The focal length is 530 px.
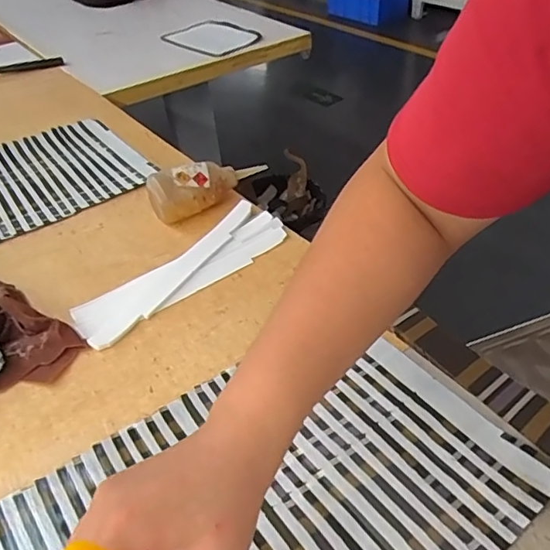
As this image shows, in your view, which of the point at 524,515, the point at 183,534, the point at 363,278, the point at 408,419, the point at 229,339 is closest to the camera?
the point at 183,534

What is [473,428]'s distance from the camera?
45.2 cm

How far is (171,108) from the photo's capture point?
1.358 m

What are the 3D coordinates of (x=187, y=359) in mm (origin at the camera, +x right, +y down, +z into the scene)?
(-85, 83, 537)

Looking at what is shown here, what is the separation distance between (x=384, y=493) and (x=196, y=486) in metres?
0.225

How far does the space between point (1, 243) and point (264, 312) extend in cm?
36.0

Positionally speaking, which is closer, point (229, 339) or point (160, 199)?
point (229, 339)

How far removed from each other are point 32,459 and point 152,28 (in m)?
1.119

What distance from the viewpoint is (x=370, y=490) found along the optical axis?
0.423m

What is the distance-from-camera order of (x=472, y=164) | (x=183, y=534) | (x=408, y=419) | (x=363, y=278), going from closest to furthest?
(x=183, y=534) < (x=472, y=164) < (x=363, y=278) < (x=408, y=419)

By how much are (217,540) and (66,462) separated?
0.874ft

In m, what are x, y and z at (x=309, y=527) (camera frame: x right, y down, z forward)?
(0.026, 0.187, 0.406)

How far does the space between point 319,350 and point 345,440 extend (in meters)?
0.187

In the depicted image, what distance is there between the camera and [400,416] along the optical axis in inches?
18.29

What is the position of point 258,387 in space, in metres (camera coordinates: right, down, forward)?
(-0.008, 0.059, 0.285)

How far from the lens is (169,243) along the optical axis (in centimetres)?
67.6

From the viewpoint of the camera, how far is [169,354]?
1.784ft

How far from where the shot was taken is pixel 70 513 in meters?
0.429

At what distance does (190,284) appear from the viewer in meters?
0.604

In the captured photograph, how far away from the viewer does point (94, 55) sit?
1.195 meters

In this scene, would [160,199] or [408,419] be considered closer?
[408,419]

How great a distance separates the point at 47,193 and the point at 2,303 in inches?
10.28

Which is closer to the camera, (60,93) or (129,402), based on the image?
(129,402)
